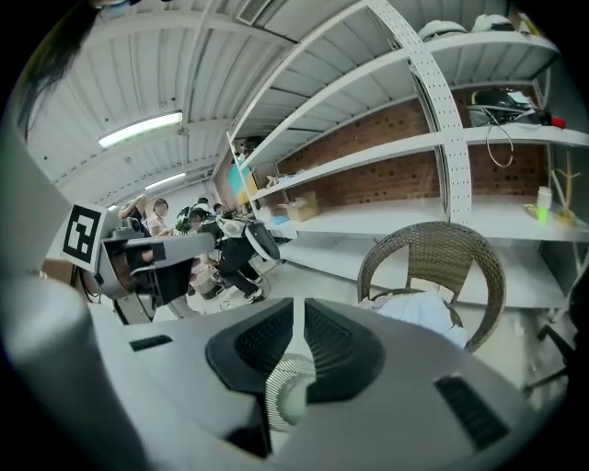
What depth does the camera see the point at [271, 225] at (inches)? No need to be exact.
I'd estimate 66 in.
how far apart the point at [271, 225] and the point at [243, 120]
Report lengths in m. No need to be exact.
Just about 1.25 m.
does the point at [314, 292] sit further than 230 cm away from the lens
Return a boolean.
false
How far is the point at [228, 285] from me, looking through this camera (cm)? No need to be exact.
Roughly 180 cm.
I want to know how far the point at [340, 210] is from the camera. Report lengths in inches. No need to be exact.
Estimated at 55 in.
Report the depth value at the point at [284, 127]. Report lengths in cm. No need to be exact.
Looks like 89 cm.
